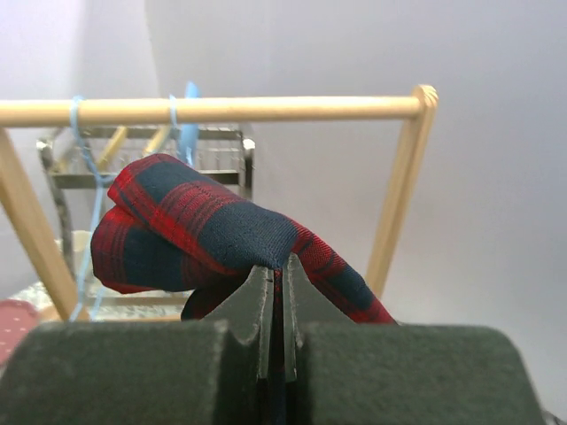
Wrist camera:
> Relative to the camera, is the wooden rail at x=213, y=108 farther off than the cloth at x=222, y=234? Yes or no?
yes
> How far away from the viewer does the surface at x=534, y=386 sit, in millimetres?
701 mm
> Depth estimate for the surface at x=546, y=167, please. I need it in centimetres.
52.5 cm
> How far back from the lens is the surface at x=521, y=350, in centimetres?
68.7 cm
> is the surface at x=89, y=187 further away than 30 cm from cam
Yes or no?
yes
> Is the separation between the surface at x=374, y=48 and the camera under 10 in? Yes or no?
no
